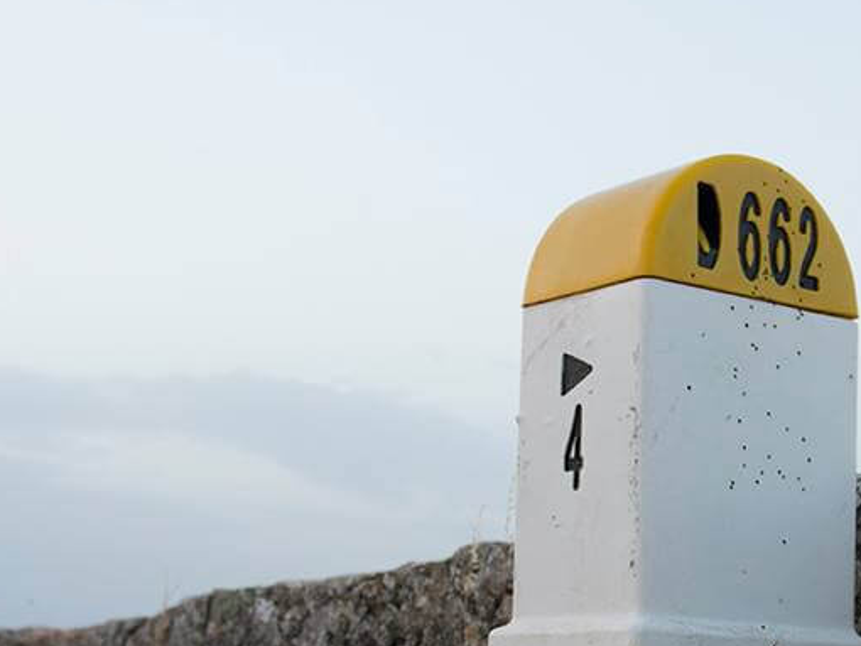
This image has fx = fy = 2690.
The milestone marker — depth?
~3.78 m
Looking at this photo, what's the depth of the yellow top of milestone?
~3.80 m
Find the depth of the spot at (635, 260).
~3.76 m
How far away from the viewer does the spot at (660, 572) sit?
~3.73 m
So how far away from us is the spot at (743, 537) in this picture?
~3.82 m
